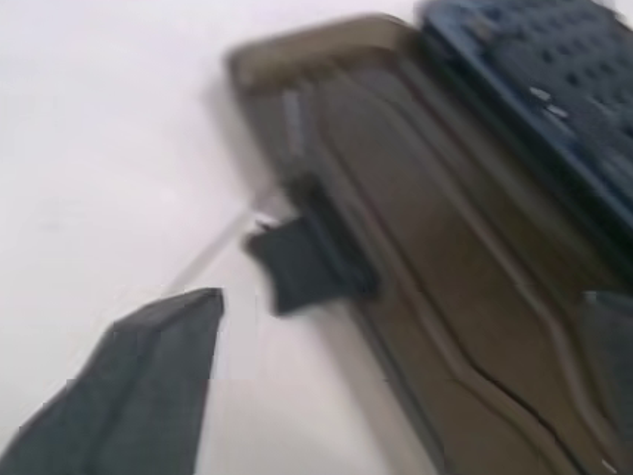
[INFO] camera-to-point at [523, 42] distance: 22.6 cm
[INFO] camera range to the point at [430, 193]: 18.9 cm
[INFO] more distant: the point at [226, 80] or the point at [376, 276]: The point at [226, 80]
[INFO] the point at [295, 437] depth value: 14.7 cm
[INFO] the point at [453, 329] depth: 15.6 cm
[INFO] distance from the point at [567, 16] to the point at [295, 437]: 20.0 cm
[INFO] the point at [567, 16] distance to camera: 23.8 cm
